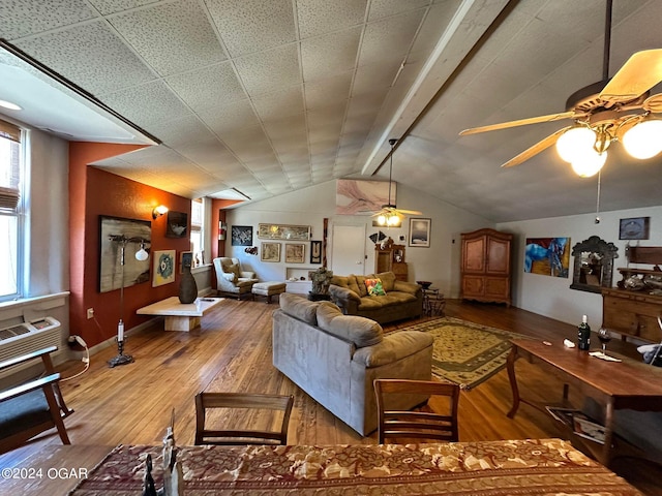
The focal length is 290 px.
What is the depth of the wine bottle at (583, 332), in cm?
255.0
